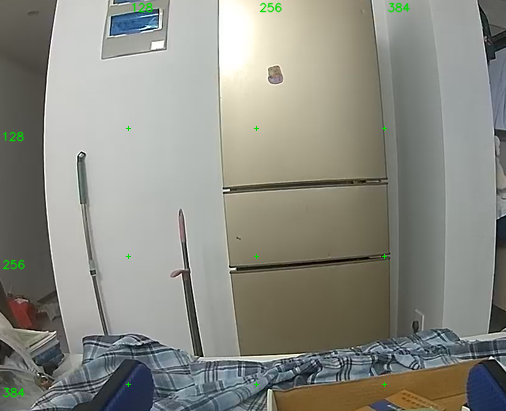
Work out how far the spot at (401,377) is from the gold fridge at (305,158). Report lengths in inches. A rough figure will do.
35
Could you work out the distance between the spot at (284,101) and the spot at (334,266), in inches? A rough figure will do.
21
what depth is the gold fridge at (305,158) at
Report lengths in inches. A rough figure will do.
46
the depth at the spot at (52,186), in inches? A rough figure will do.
65
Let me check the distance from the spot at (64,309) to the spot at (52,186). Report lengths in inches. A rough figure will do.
24
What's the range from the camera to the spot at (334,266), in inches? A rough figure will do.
46
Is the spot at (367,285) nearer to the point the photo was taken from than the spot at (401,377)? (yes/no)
no
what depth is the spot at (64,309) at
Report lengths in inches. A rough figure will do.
66
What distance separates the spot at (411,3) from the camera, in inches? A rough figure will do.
54
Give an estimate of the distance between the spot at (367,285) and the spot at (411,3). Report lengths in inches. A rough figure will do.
48
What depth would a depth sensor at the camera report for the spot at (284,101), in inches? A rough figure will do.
45
